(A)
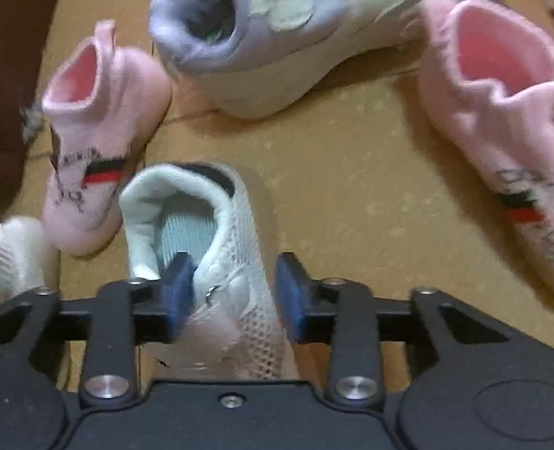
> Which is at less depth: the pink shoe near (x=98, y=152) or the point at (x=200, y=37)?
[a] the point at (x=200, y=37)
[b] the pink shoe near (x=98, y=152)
a
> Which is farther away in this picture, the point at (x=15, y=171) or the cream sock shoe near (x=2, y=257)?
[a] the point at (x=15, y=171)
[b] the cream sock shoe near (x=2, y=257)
a
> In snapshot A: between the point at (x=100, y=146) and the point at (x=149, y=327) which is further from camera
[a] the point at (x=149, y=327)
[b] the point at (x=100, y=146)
b
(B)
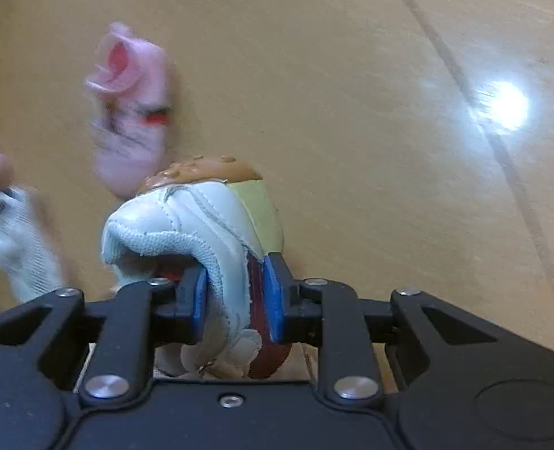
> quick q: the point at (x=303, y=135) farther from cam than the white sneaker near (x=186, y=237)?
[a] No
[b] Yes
b
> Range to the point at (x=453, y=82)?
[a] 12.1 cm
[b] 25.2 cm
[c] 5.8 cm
b
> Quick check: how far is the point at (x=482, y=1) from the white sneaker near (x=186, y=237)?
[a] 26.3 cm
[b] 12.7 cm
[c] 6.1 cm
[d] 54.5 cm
a
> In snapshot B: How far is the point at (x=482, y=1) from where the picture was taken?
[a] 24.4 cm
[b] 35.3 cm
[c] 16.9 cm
a
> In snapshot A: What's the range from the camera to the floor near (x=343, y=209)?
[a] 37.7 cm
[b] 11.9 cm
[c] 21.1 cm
c
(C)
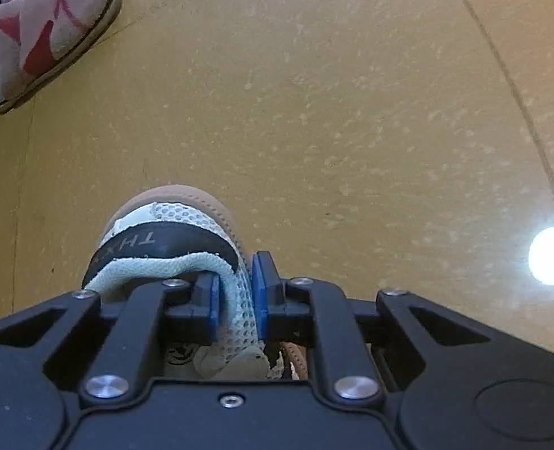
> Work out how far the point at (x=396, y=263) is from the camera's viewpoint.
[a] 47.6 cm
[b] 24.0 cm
b
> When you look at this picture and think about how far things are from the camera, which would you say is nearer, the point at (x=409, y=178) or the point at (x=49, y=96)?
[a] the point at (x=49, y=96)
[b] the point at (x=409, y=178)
b
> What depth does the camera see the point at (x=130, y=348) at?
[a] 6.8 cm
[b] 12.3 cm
a
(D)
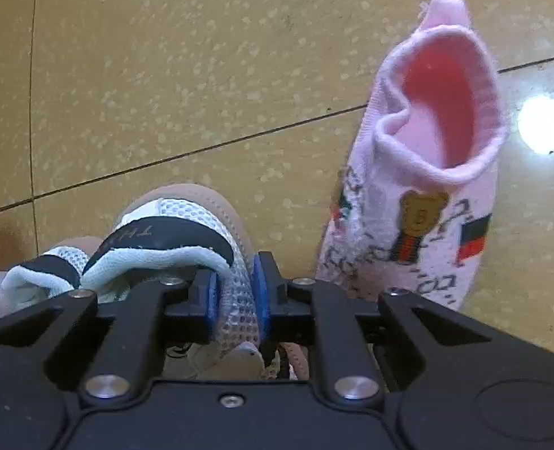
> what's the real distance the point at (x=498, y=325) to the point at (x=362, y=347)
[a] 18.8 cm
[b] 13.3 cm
b
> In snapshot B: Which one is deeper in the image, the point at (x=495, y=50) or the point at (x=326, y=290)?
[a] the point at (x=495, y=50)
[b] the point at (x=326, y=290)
a
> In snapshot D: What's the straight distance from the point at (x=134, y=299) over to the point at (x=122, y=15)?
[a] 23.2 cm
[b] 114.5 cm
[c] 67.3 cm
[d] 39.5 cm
a
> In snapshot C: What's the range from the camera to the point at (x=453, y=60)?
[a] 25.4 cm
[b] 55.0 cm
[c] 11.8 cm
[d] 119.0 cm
a
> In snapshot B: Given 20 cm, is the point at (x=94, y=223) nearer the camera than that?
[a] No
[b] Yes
a
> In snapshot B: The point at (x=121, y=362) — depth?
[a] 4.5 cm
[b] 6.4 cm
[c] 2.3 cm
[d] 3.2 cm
b
